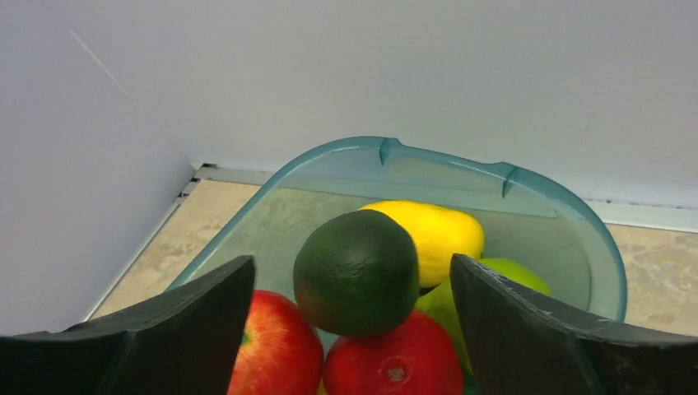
After exchanging the positions of the yellow fruit at (432,230) and the red apple at (276,350), would the camera see the red apple at (276,350) as the more distant of the two?
=> yes
Moving at the same steady speed straight from the camera, which could the gripper reach last, the yellow fruit at (432,230) or the red apple at (276,350)?
=> the yellow fruit
If a scanner read this picture from top to bottom, which of the yellow fruit at (432,230) or the red apple at (276,350) would get scanned first?
=> the yellow fruit
